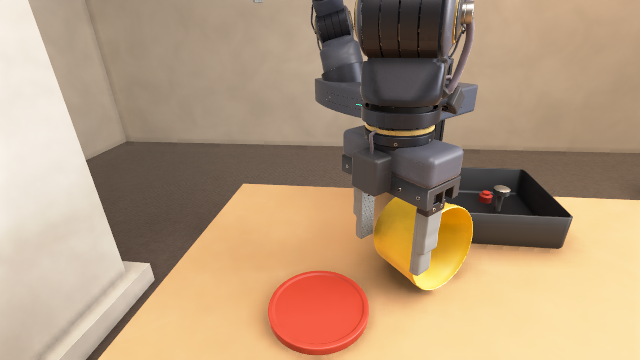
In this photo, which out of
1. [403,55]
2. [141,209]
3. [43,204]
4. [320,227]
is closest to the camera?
[403,55]

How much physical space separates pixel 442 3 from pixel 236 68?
3.105 metres

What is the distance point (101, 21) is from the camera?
120.46 inches

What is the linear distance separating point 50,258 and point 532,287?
1.392m

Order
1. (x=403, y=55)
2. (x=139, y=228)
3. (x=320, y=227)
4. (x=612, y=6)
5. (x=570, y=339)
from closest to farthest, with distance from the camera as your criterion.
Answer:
1. (x=403, y=55)
2. (x=570, y=339)
3. (x=320, y=227)
4. (x=139, y=228)
5. (x=612, y=6)

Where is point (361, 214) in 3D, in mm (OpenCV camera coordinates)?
(47, 39, 370)

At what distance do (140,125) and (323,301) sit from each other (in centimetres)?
372.4

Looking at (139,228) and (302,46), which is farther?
(302,46)

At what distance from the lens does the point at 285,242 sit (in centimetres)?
46.8

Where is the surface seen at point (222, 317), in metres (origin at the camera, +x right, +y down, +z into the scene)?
(-0.105, 0.148, 0.349)

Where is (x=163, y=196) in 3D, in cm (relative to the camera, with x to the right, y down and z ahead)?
(-113.3, 11.9, 235.6)

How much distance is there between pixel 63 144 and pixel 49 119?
0.095m

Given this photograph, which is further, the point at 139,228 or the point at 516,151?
the point at 516,151

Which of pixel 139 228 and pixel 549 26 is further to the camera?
pixel 549 26

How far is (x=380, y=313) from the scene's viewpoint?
0.348m

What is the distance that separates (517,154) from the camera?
9.506 feet

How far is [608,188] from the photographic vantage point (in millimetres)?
2272

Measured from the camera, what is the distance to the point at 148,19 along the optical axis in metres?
2.987

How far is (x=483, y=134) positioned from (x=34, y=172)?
122.56 inches

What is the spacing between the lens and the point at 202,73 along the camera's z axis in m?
3.126

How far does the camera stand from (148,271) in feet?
4.981

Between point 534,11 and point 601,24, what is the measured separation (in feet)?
1.668

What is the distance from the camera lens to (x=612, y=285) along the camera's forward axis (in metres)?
0.375
